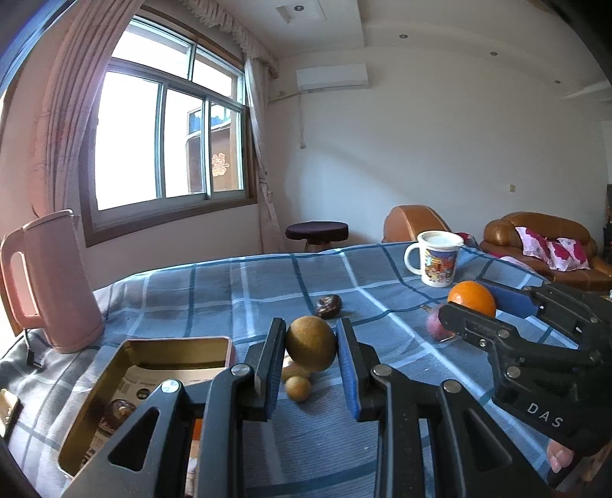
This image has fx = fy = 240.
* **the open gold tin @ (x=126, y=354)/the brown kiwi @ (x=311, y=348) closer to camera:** The brown kiwi
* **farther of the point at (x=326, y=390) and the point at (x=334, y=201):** The point at (x=334, y=201)
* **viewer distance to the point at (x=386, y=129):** 2.13 m
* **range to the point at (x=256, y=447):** 0.15 m
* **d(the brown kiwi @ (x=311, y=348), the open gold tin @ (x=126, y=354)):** 0.26 m
